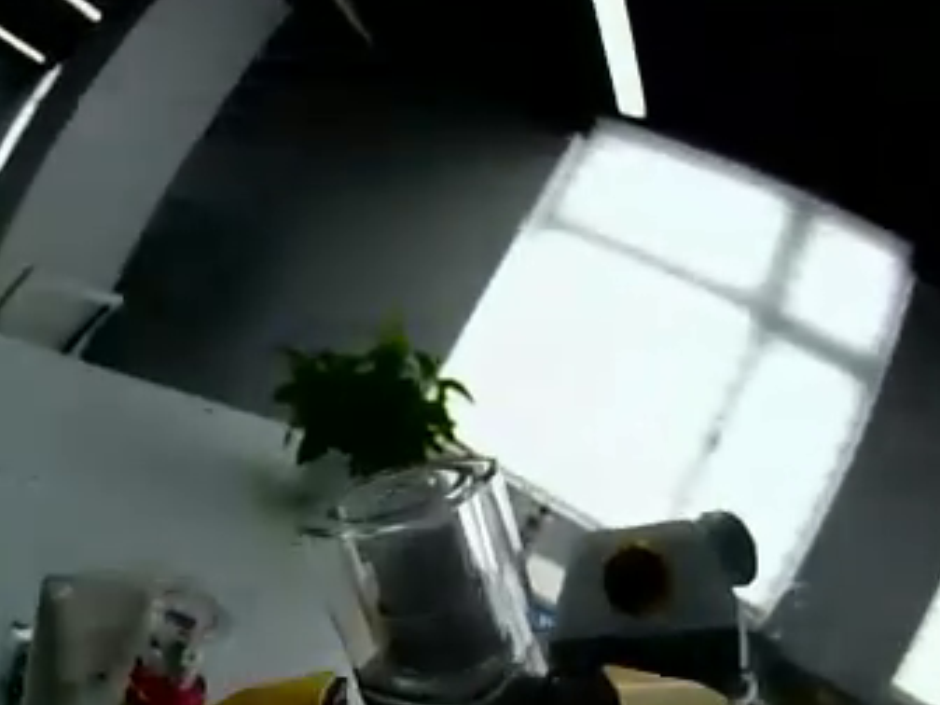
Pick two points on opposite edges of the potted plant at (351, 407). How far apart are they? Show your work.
Actual size ≈ 31.7 cm
Edges: (293, 423), (452, 380)
Size in the image = √((452 − 293)² + (423 − 380)²) = 165 px
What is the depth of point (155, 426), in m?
0.99
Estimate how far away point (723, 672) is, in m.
0.19
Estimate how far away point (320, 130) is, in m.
2.90
